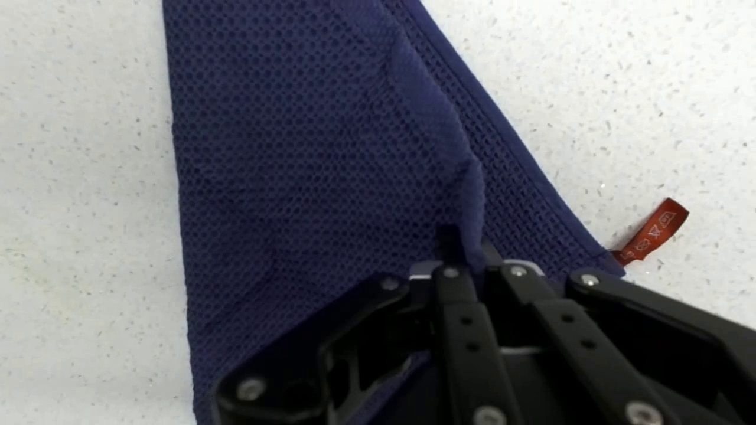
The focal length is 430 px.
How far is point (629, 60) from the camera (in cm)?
20.4
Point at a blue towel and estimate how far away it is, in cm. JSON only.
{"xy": [350, 148], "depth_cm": 19.5}
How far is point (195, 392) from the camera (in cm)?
22.7
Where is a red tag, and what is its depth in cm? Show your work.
Pixel: (665, 222)
Edge pixels: (621, 264), (681, 205)
Size in the image = sqrt((681 - 621)^2 + (264 - 205)^2) = 84 px
True size: about 4.0 cm
Distance from the camera = focal length * true size / size in the image = 430 * 4.0 / 84 = 20.5 cm
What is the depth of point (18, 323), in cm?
28.8
